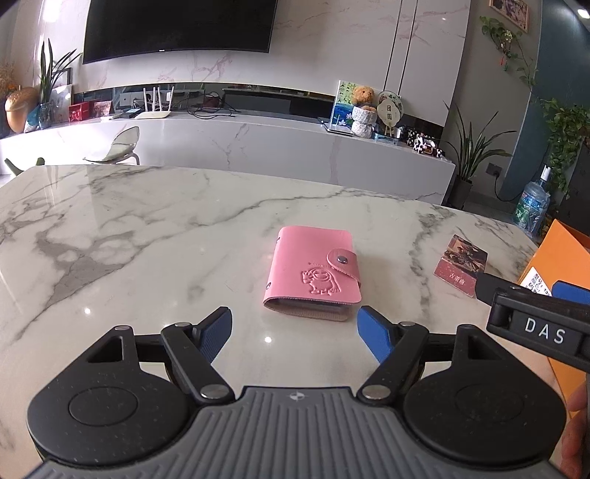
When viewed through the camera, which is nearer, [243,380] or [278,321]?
[243,380]

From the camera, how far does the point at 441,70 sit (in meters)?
1.290

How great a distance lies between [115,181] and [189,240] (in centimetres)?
21.6

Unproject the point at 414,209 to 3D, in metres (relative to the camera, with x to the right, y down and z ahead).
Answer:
(0.196, -0.061, 0.425)

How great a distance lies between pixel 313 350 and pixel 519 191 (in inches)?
101.67

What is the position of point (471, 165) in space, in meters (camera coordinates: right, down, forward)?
(1.125, -0.519, 1.458)

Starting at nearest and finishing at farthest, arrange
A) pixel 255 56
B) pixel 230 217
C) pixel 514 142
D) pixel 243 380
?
pixel 243 380 → pixel 230 217 → pixel 255 56 → pixel 514 142

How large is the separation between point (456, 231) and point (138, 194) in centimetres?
48.0

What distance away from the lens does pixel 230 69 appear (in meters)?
1.298

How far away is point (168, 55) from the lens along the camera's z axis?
1.195 m

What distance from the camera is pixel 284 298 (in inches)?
7.93

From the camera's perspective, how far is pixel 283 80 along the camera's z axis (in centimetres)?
135.8

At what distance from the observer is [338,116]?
1470 millimetres

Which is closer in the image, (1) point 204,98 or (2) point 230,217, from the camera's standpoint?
(2) point 230,217

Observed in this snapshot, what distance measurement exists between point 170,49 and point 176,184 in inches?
51.83

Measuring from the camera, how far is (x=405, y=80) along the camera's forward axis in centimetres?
134.8

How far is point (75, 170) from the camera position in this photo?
0.377 meters

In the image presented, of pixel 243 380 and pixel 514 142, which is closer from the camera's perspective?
pixel 243 380

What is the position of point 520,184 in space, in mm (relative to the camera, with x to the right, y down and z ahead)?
(1948, -541, 1754)

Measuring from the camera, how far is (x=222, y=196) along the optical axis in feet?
1.166

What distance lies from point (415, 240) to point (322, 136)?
44.13 inches

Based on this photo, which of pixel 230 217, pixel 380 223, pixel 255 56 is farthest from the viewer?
pixel 255 56

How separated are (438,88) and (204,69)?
1.429 m
